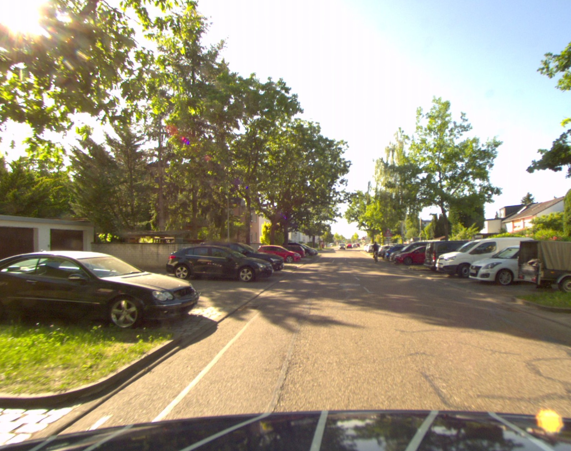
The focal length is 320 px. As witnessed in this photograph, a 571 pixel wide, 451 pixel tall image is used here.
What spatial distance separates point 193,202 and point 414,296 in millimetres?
19203

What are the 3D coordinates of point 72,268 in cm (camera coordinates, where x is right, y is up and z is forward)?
(-399, -87, 679)

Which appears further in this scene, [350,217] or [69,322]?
[350,217]

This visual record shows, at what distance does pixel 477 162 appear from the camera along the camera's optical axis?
1826 centimetres

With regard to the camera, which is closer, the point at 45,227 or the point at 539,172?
the point at 539,172

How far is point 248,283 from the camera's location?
13617 mm

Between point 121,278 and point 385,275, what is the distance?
12.3 metres

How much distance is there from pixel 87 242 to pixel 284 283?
41.7 feet

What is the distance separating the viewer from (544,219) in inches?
1265

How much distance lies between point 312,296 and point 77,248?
1550 cm

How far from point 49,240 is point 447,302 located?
60.7ft

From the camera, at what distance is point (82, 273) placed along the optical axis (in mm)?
6738

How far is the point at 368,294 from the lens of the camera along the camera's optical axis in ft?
32.1

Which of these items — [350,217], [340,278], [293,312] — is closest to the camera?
[293,312]

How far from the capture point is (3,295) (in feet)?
21.8

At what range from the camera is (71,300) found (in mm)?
6402

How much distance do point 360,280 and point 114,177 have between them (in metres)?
15.0

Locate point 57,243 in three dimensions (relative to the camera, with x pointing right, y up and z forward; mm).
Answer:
(-11465, -1001, 18338)

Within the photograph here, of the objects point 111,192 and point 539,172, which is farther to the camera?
point 111,192

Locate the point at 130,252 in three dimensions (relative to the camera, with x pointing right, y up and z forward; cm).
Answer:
(-899, -168, 2072)

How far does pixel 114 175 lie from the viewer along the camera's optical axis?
20.0 metres

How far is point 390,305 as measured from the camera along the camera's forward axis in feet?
26.4

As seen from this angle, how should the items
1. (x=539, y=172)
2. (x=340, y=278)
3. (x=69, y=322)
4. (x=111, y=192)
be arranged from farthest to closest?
(x=111, y=192) > (x=340, y=278) > (x=539, y=172) > (x=69, y=322)
